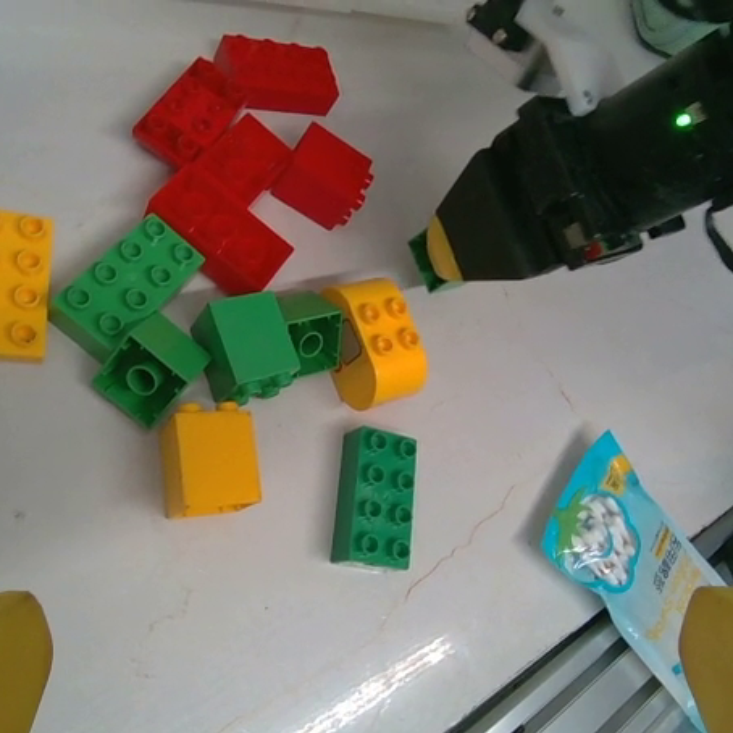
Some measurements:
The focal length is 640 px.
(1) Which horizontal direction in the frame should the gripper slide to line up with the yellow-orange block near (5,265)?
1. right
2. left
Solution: 2.
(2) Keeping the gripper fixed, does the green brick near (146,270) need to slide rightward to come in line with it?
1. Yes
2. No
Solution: 1.
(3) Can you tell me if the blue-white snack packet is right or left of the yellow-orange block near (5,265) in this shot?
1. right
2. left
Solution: 1.
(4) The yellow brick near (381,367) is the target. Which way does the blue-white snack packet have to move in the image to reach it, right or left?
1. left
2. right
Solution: 1.
